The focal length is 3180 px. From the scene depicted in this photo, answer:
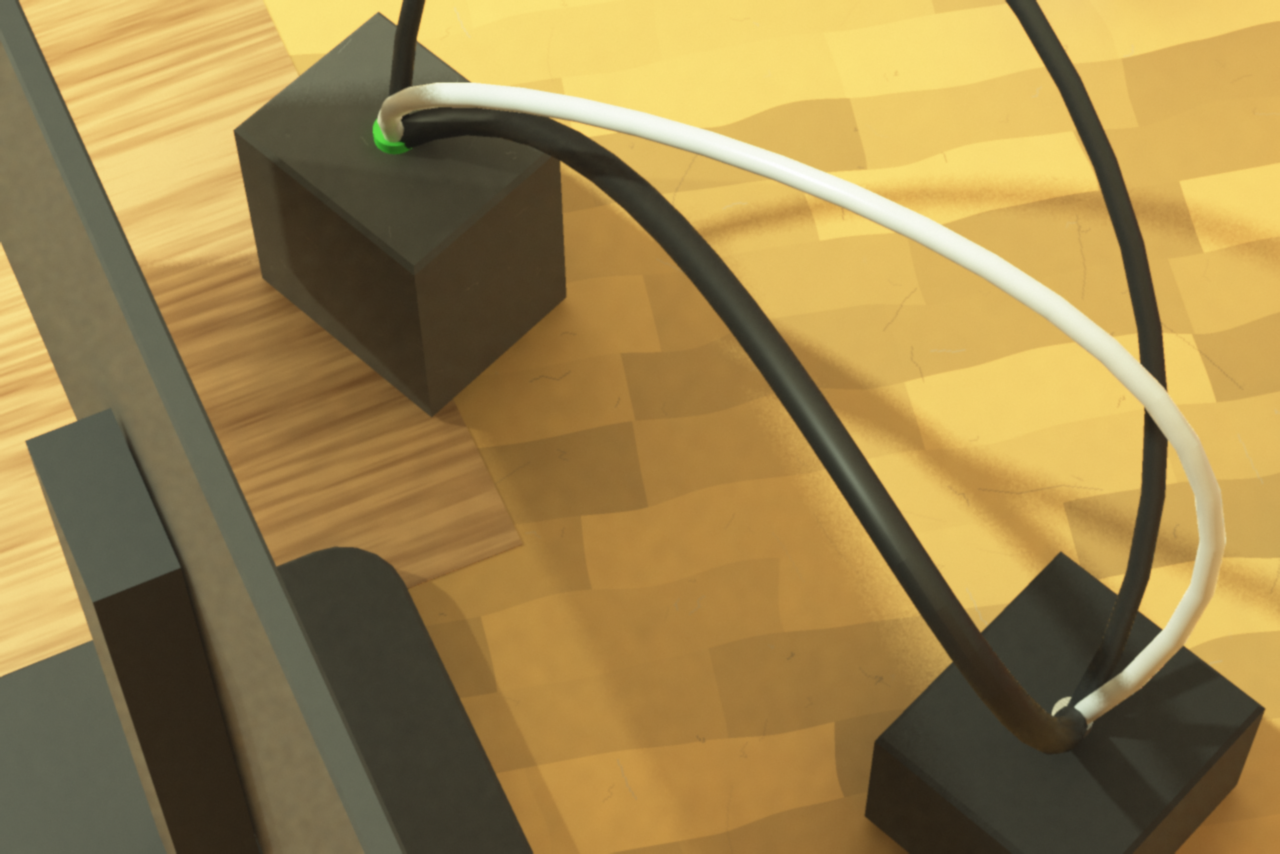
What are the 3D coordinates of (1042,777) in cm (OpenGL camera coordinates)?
(13.3, -11.6, -105.1)

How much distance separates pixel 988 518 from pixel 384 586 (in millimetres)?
224

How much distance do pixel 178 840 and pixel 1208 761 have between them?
0.339 metres

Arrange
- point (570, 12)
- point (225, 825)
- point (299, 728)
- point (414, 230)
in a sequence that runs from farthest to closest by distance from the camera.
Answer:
1. point (570, 12)
2. point (414, 230)
3. point (225, 825)
4. point (299, 728)

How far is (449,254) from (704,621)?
0.535ft

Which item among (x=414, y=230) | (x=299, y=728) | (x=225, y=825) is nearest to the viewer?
(x=299, y=728)

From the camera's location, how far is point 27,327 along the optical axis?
122.2 centimetres

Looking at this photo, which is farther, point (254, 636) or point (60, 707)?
point (60, 707)

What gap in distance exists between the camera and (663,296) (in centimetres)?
122.8

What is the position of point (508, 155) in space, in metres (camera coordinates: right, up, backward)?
(-0.047, 0.097, -1.138)

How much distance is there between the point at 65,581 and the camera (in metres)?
1.165

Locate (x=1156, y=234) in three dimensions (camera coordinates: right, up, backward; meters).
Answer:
(0.202, 0.075, -1.241)

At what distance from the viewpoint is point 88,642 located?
114.2 centimetres

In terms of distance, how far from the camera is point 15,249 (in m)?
1.068

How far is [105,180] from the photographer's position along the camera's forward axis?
1257 mm

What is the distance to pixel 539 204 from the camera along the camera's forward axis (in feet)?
3.793

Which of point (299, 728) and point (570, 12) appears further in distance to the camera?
point (570, 12)

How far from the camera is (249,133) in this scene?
1143mm

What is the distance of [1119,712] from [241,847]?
0.294m

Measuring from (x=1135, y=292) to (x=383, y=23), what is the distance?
0.325 m

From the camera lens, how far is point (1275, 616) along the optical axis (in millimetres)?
1155

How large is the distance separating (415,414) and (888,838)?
24.4 centimetres

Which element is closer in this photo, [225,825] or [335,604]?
[225,825]
